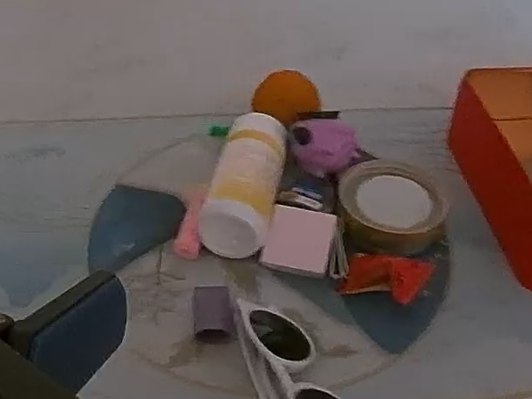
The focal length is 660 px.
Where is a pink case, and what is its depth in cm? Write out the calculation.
Position in the image: (299, 243)
Edges: (267, 234), (331, 246)
Size in the image = √((331 - 267)² + (246 - 234)²) = 65 px
Real size ≈ 4.2 cm
Depth = focal length × real size / size in the image = 660 × 4.2 / 65 = 42.6 cm
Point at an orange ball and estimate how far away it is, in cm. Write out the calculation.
Position in the image: (286, 93)
Edges: (259, 84), (319, 110)
Size in the image = √((319 - 259)² + (110 - 84)²) = 65 px
Real size ≈ 5.0 cm
Depth = focal length × real size / size in the image = 660 × 5.0 / 65 = 50.8 cm
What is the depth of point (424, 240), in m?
0.43
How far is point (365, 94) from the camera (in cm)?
59.0
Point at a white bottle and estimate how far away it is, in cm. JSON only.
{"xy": [242, 185], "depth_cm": 41.1}
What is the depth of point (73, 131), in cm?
50.5
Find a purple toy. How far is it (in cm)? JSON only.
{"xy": [326, 146], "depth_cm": 45.8}
